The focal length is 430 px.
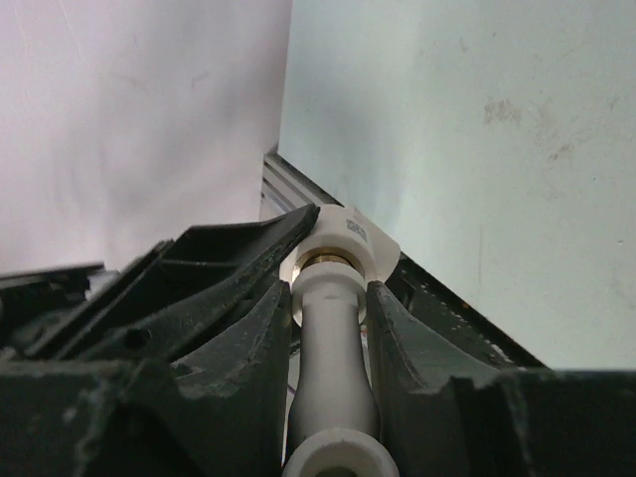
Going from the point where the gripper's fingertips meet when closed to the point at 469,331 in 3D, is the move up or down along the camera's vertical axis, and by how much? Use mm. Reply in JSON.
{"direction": "down", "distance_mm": 66}

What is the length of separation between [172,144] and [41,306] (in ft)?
1.422

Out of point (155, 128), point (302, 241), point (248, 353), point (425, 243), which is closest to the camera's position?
point (248, 353)

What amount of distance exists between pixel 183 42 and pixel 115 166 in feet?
0.673

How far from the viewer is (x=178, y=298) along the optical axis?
7.41 inches

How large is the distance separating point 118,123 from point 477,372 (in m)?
0.652

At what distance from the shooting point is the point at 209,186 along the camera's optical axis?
0.726 meters

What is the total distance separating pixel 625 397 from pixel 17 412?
0.153ft

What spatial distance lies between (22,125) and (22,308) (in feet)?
1.320

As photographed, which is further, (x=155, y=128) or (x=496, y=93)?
(x=155, y=128)

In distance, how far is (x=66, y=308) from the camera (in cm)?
28.5

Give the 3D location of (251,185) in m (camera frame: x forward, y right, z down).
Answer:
(0.762, -0.116, -0.094)

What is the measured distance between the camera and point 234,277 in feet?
0.523

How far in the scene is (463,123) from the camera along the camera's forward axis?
363mm

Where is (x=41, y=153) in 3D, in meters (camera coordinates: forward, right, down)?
(0.587, -0.375, -0.115)

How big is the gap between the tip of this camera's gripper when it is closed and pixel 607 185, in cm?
22.3

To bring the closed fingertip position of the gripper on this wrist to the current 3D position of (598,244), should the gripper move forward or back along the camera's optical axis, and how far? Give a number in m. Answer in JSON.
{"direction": "forward", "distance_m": 0.127}

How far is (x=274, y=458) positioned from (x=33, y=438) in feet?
0.225

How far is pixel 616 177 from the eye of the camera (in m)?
0.262

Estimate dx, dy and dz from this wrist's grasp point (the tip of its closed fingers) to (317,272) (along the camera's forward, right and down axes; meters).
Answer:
(-0.008, -0.004, -0.007)

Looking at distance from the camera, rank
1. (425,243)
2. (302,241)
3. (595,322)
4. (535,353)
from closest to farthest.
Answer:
(302,241)
(595,322)
(535,353)
(425,243)

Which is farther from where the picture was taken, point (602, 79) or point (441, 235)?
point (441, 235)

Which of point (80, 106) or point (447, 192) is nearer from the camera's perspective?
point (447, 192)

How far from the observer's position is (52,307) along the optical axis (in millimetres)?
279

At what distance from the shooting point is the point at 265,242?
0.547ft

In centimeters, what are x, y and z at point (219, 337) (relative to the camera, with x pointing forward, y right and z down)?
(9.7, -2.2, 2.2)

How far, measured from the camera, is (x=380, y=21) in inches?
17.48
